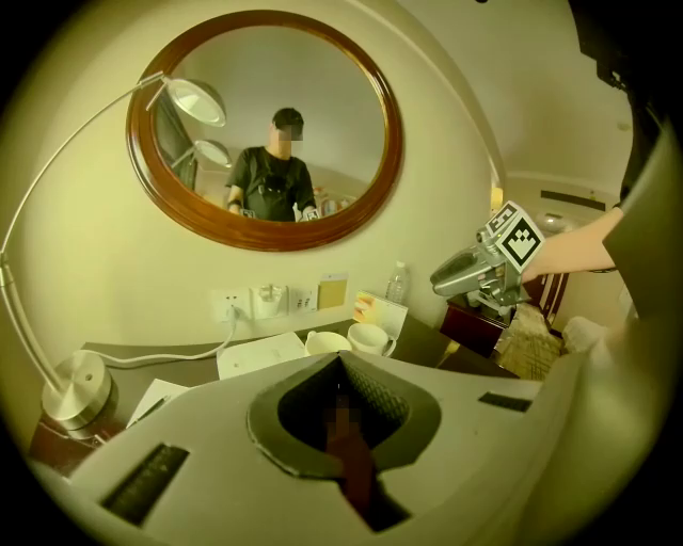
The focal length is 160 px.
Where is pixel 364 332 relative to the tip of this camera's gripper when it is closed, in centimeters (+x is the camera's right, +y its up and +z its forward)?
(5.8, -8.8, 24.0)

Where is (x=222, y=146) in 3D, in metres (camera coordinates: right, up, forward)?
(-0.243, 0.268, 0.255)

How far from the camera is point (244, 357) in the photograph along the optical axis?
320mm

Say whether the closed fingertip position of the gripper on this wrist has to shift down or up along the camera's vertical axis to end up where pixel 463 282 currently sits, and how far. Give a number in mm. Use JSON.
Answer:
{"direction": "up", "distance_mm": 36}

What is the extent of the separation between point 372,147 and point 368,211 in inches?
8.73

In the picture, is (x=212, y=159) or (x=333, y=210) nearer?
(x=212, y=159)

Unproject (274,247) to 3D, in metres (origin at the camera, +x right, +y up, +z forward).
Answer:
(-0.139, 0.052, 0.359)

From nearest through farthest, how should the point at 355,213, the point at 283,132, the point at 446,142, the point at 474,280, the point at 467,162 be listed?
the point at 474,280, the point at 283,132, the point at 355,213, the point at 446,142, the point at 467,162

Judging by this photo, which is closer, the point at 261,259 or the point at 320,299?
the point at 261,259

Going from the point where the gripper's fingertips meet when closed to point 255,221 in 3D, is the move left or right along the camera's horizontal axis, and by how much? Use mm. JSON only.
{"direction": "left", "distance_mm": 182}

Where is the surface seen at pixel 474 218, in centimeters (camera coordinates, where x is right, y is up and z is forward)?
(120.8, 45.3, 111.2)

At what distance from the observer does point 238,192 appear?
30.0 centimetres

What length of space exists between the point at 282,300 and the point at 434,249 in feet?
2.653

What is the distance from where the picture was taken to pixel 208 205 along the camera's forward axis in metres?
0.266

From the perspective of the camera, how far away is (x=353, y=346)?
0.957 ft

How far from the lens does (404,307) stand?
1.474 ft

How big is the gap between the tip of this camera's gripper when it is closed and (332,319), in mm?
438

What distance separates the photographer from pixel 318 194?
1.291 feet

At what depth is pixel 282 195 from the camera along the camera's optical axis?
0.350 m

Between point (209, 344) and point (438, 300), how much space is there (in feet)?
4.039

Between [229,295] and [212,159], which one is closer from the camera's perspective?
[212,159]

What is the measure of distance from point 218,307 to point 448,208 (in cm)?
114.7

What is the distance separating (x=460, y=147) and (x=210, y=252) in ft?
4.748

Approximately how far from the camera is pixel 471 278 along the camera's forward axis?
19.5 cm

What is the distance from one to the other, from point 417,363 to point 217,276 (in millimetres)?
550

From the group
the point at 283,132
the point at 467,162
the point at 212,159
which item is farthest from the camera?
the point at 467,162

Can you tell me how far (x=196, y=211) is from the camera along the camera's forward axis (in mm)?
254
